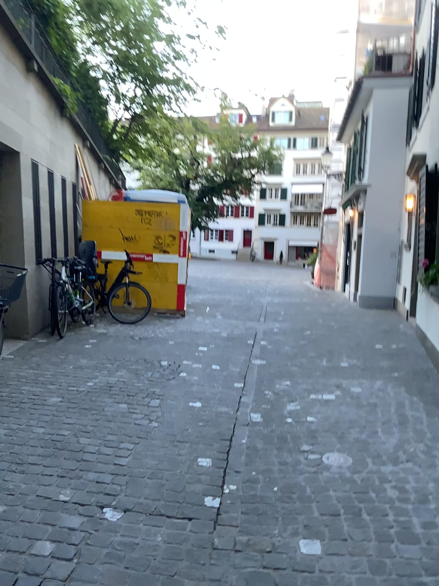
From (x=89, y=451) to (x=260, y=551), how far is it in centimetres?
131

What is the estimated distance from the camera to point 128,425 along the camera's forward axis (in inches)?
135

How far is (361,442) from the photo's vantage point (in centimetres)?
321

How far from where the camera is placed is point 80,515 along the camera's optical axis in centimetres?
230

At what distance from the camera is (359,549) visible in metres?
2.11

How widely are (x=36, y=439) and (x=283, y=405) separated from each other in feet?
6.27

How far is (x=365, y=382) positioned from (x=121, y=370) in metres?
2.36

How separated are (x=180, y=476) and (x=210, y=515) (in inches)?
16.2

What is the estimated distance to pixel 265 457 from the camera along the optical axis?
9.91ft

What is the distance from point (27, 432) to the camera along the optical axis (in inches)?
126

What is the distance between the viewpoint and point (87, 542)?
82.6 inches

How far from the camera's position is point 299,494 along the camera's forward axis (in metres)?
2.57

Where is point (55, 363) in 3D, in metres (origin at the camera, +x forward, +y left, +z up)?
(4.92, 1.65, -0.78)

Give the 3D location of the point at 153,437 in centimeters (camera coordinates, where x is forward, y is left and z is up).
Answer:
(326, 44, -101)

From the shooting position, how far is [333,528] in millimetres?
2260

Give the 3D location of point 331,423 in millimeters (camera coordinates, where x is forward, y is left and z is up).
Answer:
(3549, -823, -997)
